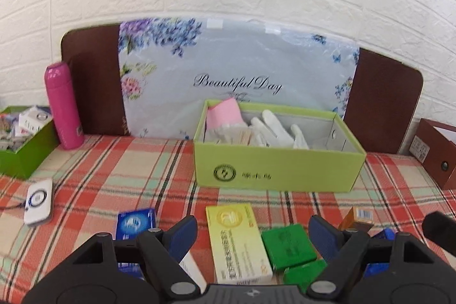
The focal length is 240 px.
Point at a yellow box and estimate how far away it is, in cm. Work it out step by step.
Pixel: (236, 246)
Edge pixels: (211, 249), (262, 240)
Size in the image = √((262 − 211)² + (249 − 240)²) = 52 px
Actual size ≈ 6.5 cm
Depth = focal length × actual size ÷ size in the image = 240 × 6.5 ÷ 52 = 30.0 cm
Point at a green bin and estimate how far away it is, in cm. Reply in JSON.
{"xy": [277, 169], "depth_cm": 36.4}
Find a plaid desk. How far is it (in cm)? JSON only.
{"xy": [106, 175], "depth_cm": 36.7}
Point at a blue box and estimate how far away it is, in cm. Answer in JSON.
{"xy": [136, 222], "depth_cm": 28.0}
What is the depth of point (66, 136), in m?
0.399
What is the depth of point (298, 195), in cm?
39.4
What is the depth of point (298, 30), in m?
0.397
